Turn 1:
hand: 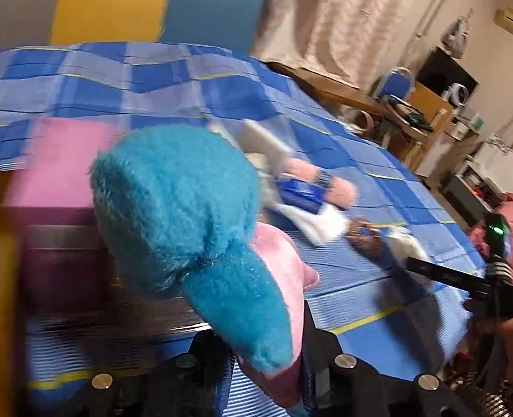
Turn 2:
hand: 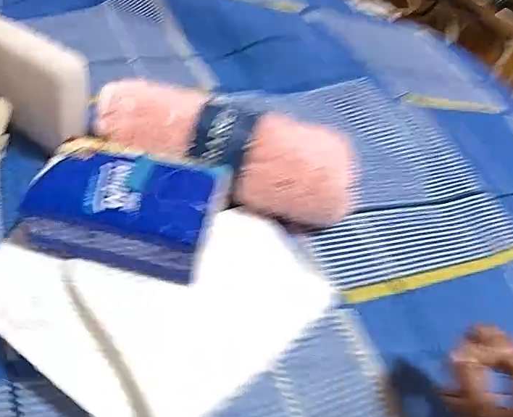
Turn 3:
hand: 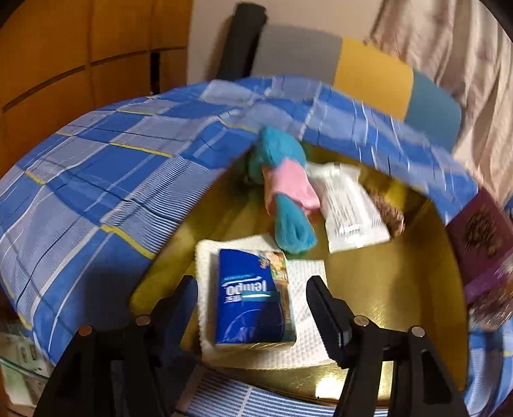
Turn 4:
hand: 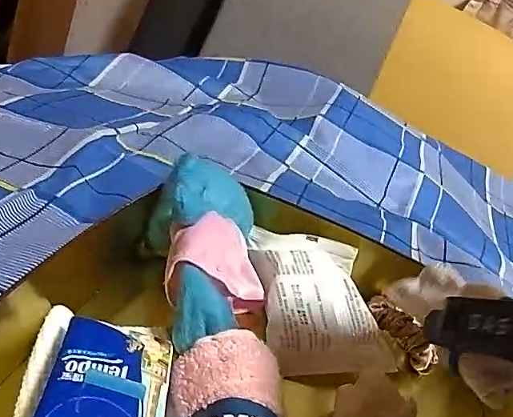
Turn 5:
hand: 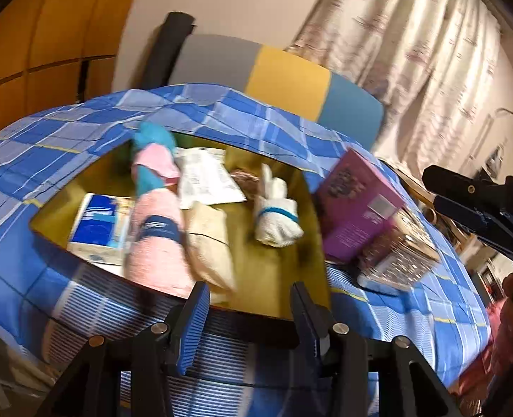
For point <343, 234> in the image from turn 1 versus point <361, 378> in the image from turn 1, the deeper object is point <343, 234> in the image from turn 1.
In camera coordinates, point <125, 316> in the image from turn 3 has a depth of 125 mm.
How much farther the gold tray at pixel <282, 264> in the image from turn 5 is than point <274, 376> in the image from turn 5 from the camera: 108 mm.
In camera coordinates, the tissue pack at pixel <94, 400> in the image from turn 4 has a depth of 178 mm.
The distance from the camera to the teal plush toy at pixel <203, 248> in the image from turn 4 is 280 mm.
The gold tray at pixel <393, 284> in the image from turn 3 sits 184 mm from the camera.
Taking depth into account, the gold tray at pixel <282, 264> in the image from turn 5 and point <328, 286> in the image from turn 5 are 85 mm apart.
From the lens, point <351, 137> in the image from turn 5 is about 1056 mm away.
